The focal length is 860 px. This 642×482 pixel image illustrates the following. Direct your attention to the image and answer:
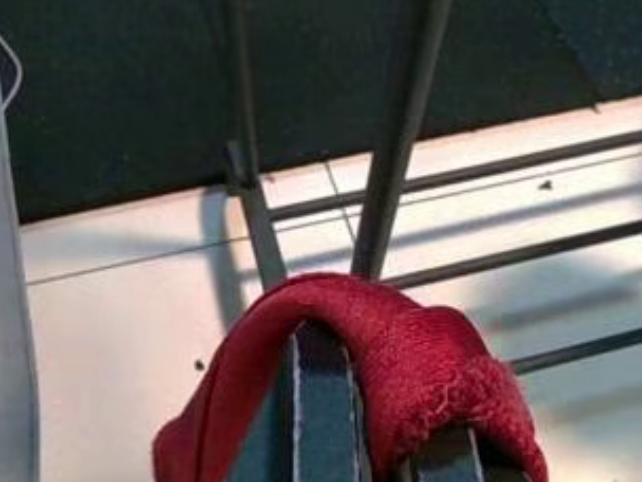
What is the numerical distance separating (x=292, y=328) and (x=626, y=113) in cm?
117.1

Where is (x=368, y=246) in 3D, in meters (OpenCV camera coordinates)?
(0.026, 0.003, 0.484)

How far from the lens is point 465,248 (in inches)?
41.11

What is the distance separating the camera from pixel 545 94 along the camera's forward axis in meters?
1.183

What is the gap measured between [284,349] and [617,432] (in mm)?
913

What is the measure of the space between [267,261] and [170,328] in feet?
0.550

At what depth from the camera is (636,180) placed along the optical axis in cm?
111.8

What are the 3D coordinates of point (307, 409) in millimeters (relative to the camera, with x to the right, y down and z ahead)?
(-1, 15, 80)

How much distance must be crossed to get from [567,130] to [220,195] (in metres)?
0.472

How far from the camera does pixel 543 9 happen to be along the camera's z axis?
4.149ft

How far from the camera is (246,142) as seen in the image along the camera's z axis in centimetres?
84.8

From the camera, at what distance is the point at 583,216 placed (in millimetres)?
1080

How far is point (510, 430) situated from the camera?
0.258 ft

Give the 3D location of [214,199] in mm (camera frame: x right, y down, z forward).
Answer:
(-135, -52, 1068)

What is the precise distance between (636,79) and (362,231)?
2.826 feet

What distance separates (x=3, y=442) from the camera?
1.741ft

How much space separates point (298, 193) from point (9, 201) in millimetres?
477

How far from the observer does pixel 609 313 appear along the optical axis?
39.61 inches
